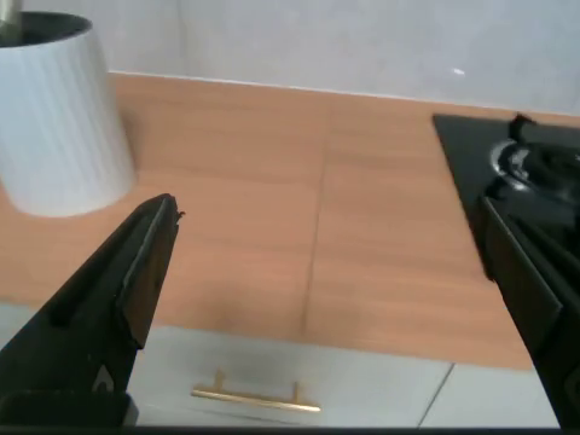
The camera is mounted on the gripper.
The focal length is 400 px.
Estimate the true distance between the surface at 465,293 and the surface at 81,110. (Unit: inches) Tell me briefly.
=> Measured point to point, the surface at 465,293 and the surface at 81,110 are 17.8 inches apart.
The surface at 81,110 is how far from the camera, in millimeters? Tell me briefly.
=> Along the camera's viewing axis, the surface at 81,110 is 425 millimeters out.
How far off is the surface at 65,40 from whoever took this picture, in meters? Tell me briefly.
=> The surface at 65,40 is at a depth of 0.389 meters.
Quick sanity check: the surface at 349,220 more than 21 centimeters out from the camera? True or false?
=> true
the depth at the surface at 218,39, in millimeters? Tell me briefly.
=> From the viewpoint of this photo, the surface at 218,39 is 799 millimeters away.
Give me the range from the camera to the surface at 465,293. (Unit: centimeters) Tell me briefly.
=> The range from the camera to the surface at 465,293 is 41.2 centimeters.
